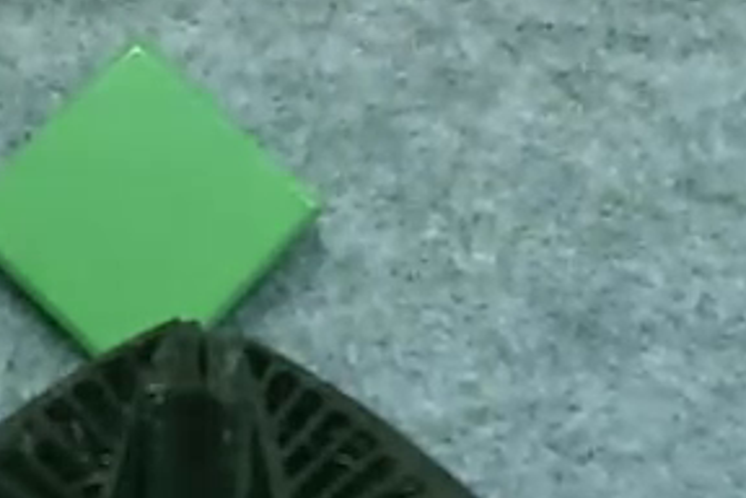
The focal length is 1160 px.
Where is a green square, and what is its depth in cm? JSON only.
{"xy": [141, 213], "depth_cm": 15.6}
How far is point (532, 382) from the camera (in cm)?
16.6
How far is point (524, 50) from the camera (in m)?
0.173
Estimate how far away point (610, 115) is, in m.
0.172
